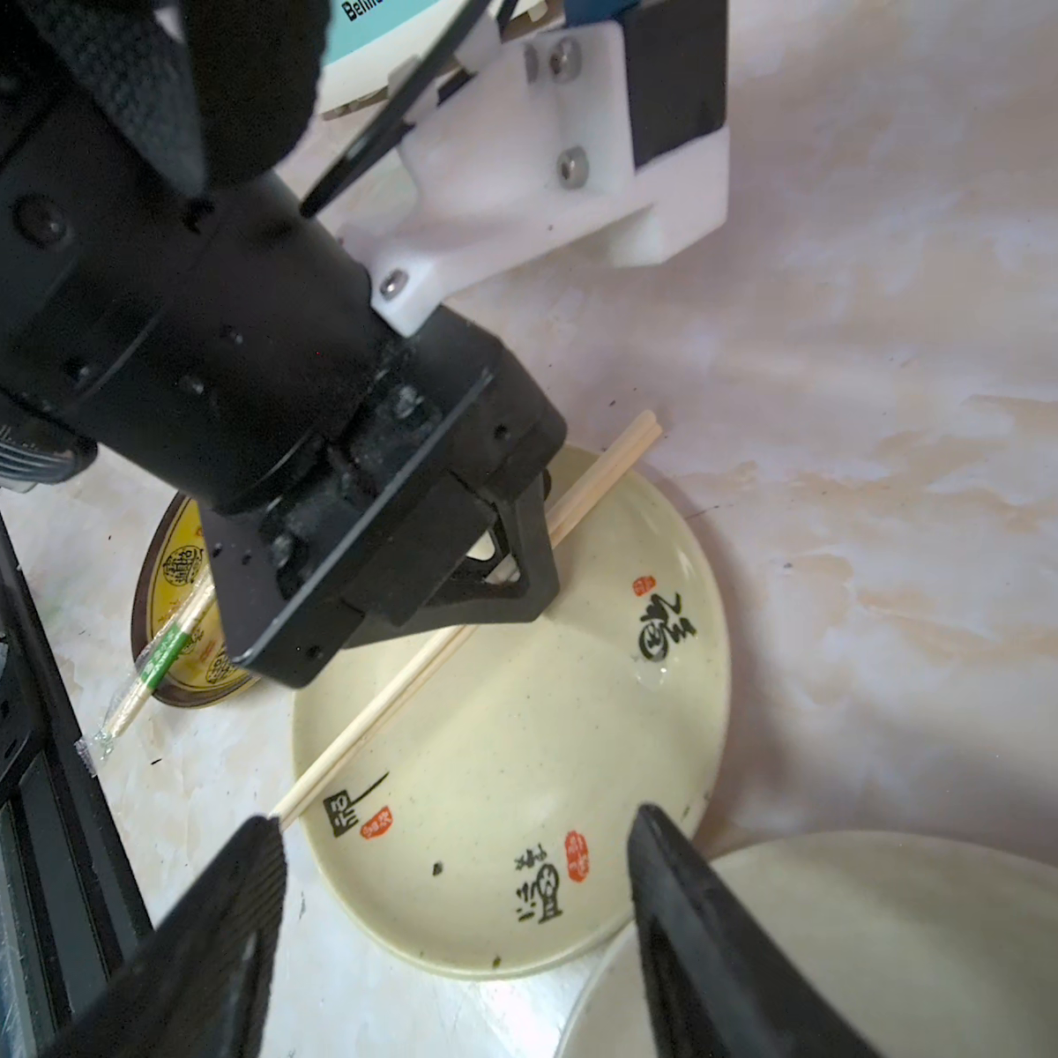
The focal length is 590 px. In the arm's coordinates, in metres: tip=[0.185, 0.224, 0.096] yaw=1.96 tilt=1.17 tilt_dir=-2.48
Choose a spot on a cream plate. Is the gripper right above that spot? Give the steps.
Cream plate: pixel (470, 824)
Where the gripper would land: (609, 889)
Error right in the image ≈ -0.043 m
Error up in the image ≈ 0.018 m
Image right, in the arm's axes = (cos(yaw), sin(yaw)) = (cos(1.96), sin(1.96)) = (-0.379, 0.925)
Image up, in the arm's axes = (-sin(yaw), cos(yaw)) = (-0.925, -0.379)
Move = error right * image right + error up * image up = -0.043 * (-0.379, 0.925) + 0.018 * (-0.925, -0.379) = (0.000, -0.047) m
Goal = tip + move = (0.185, 0.224) + (0.000, -0.047) = (0.185, 0.177) m
Distance to move = sqrt(0.000^2 + (-0.047)^2) = 0.047 m
Lined up (within 0.02 m)? 0.047 >= 0.02, so no
